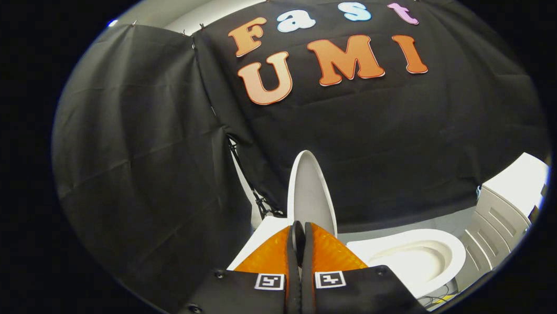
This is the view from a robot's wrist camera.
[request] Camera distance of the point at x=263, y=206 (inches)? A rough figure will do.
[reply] around 54 in
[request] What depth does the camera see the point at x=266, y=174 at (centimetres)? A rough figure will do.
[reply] around 135 cm
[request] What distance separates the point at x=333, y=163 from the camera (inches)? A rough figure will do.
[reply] around 42 in
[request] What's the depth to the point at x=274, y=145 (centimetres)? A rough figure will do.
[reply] around 118 cm
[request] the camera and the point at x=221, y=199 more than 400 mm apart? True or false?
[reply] true
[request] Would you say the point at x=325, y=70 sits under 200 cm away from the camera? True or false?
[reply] true
